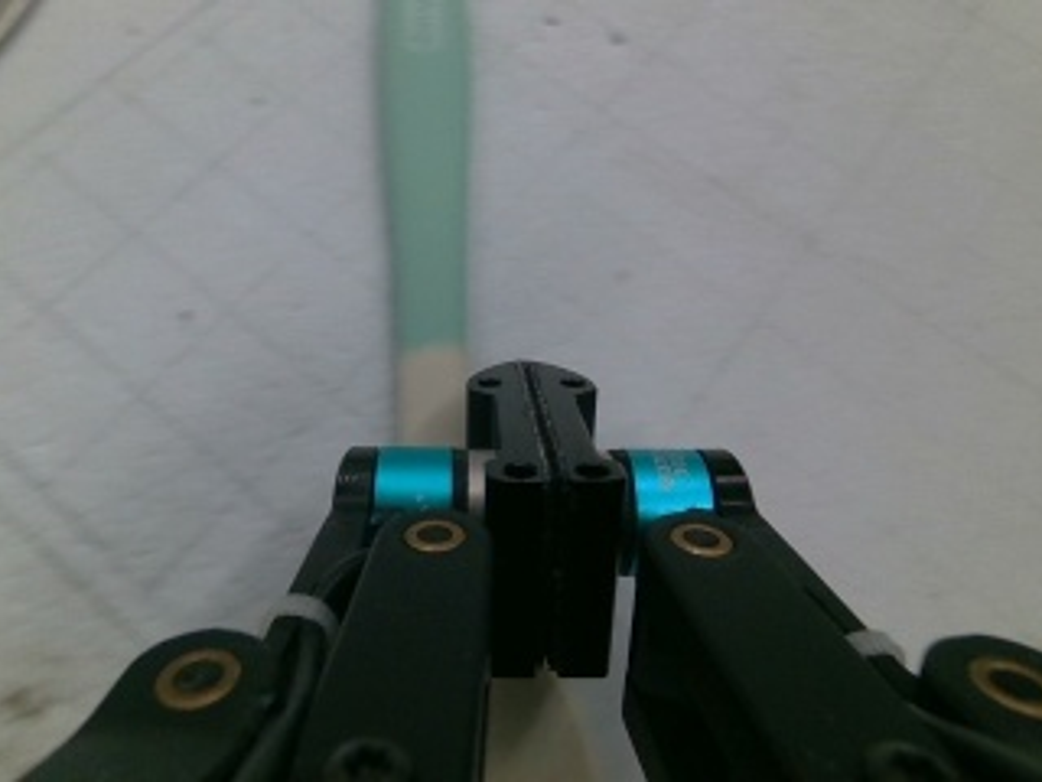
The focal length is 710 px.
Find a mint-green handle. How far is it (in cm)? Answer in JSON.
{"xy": [428, 193], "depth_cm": 13.1}
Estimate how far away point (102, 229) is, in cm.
12.4
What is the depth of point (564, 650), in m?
0.076
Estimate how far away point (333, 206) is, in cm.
12.9
